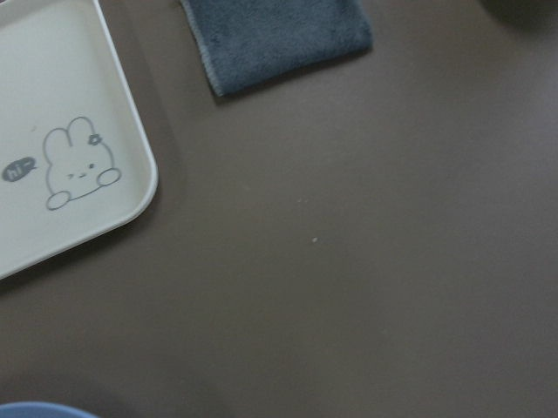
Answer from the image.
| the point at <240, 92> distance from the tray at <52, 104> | 15.1 centimeters |
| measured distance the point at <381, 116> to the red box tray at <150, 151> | Not in the image |
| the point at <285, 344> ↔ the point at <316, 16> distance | 23.3 centimeters |
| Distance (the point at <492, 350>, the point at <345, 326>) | 8.8 centimeters |
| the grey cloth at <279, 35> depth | 29.5 centimeters |
